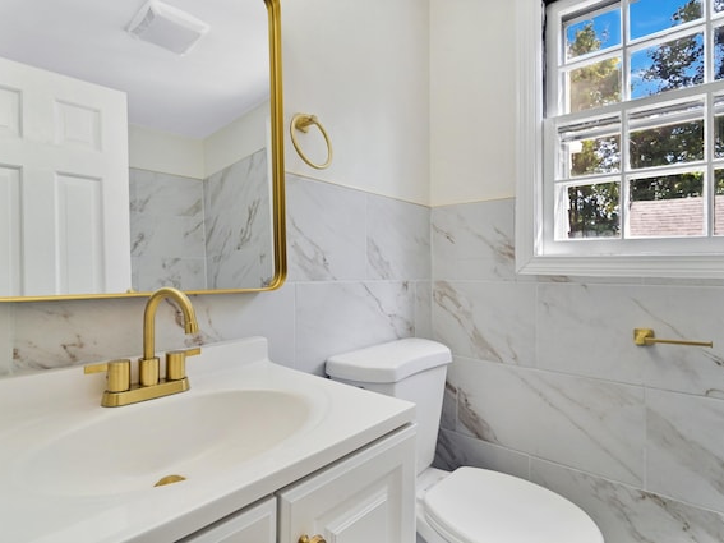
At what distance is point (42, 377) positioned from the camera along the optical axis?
715 mm

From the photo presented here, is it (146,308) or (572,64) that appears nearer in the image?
(146,308)

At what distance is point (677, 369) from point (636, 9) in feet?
3.86

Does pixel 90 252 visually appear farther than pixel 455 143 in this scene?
No

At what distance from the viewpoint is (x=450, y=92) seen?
1694 millimetres

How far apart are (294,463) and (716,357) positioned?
1.27m

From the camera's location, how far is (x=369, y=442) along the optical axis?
26.2 inches

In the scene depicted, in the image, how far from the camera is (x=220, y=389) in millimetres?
840

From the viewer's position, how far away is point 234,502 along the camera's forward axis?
47 cm

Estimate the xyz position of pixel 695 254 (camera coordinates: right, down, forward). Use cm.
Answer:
(96, -5, 118)

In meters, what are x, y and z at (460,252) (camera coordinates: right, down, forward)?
(0.40, -0.08, 1.65)

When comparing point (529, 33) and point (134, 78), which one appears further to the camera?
point (529, 33)

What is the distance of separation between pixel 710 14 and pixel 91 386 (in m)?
1.91

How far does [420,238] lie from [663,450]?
1.05 m

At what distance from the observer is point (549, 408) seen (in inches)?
56.7

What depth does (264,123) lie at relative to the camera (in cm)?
109

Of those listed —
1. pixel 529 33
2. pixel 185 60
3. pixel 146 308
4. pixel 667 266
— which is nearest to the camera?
pixel 146 308

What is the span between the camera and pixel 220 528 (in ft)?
1.51

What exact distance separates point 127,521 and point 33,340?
52 centimetres

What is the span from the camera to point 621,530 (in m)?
1.31

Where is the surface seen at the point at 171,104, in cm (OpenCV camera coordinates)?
(-44, -39, 94)

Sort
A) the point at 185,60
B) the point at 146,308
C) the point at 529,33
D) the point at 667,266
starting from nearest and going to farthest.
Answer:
1. the point at 146,308
2. the point at 185,60
3. the point at 667,266
4. the point at 529,33

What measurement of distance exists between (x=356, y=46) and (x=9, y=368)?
4.31 feet
